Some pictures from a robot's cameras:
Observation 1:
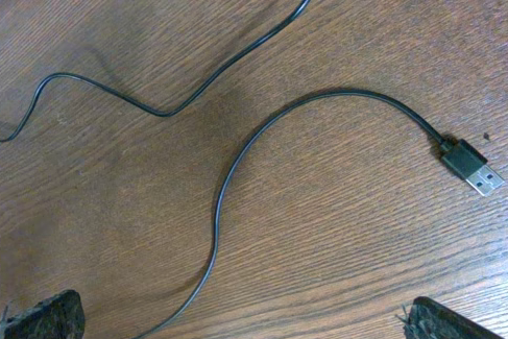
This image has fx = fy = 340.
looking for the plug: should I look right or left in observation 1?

right

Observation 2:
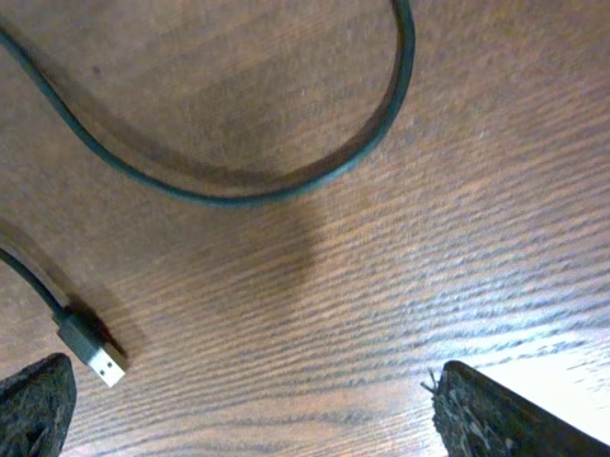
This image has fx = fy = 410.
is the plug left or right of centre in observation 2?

left

